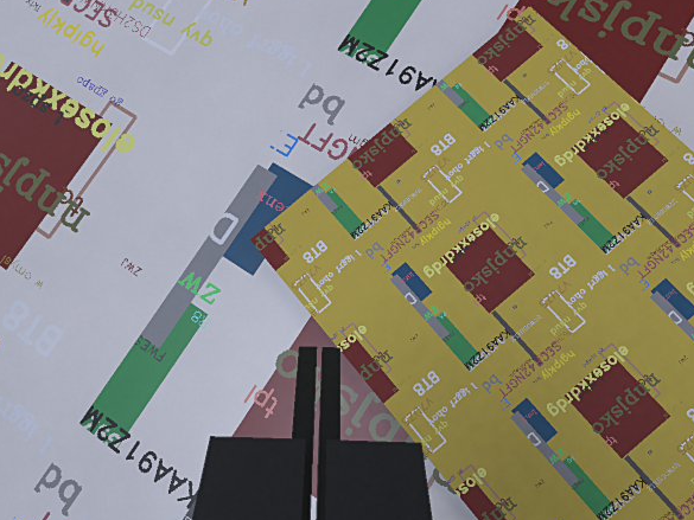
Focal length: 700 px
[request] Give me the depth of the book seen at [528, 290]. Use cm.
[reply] 27.4 centimeters
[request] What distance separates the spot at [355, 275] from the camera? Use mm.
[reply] 285 millimeters
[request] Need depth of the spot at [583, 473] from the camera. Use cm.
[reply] 25.6 centimeters
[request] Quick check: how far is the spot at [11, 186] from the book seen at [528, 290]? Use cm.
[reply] 24.1 centimeters
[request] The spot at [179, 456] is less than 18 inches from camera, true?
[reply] Yes
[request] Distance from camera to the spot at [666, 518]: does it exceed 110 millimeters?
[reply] Yes
